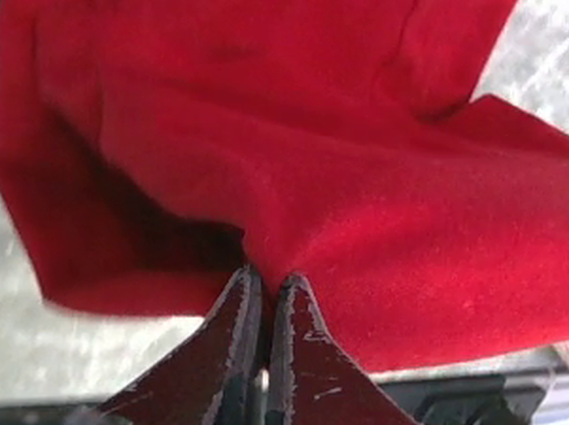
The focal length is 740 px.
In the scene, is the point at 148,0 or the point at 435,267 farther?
the point at 148,0

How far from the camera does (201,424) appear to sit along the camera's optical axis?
2.98 inches

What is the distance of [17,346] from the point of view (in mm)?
325

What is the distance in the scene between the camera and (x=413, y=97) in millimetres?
359

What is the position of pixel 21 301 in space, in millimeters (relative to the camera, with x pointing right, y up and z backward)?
(-110, -37, -313)

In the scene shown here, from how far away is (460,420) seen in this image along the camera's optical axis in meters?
0.63

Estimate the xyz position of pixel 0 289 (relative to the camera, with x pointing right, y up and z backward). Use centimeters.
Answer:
(-11.5, -3.1, -30.4)

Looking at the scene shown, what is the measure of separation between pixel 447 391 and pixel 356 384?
0.54 m

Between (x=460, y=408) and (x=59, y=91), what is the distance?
478mm

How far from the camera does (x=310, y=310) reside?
12.0 cm

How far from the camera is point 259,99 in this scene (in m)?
0.29

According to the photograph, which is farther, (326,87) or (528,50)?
(528,50)

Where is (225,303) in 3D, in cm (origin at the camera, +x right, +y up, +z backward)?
(-1.0, -1.5, -12.3)

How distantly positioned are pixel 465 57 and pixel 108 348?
0.23m

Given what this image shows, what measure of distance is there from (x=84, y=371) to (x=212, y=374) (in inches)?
11.14

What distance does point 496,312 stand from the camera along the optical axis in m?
0.19

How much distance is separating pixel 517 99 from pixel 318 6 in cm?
18.5

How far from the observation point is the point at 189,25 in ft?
0.91

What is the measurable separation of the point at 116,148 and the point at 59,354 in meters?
0.15

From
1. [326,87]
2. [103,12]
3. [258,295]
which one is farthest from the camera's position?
[326,87]

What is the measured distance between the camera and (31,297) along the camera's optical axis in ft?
1.03

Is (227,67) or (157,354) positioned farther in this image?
(157,354)

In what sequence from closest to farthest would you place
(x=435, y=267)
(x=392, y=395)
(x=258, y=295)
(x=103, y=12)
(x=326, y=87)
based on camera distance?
(x=258, y=295) < (x=435, y=267) < (x=103, y=12) < (x=326, y=87) < (x=392, y=395)
